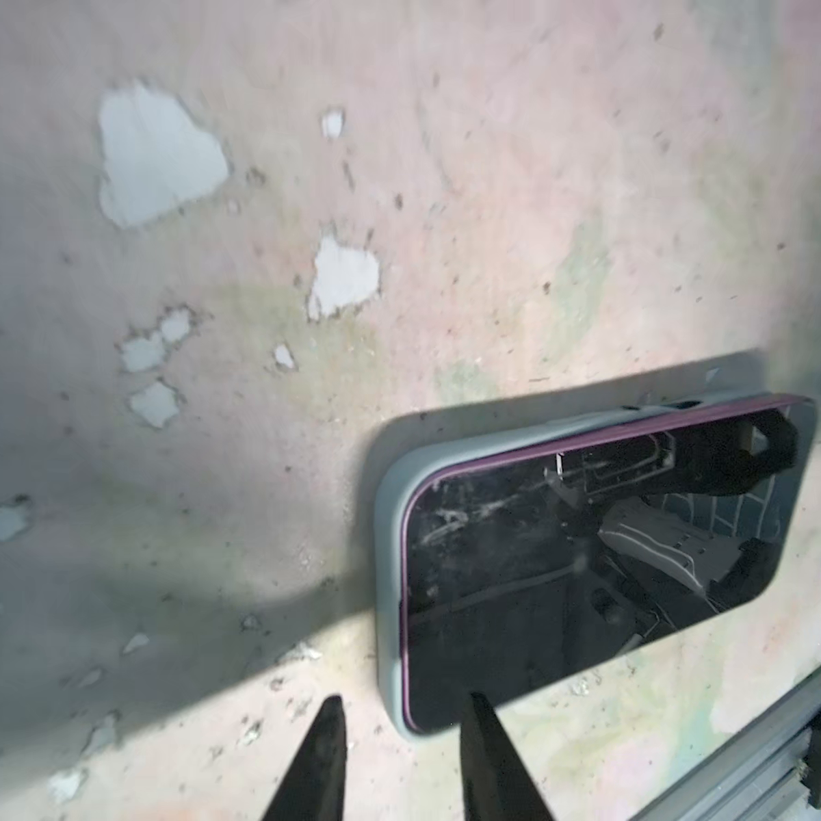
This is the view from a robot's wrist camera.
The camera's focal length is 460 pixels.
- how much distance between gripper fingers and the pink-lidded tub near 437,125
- Pink-lidded tub not visible.
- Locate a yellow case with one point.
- No yellow case in view.
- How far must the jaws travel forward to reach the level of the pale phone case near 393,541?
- About 19 mm.
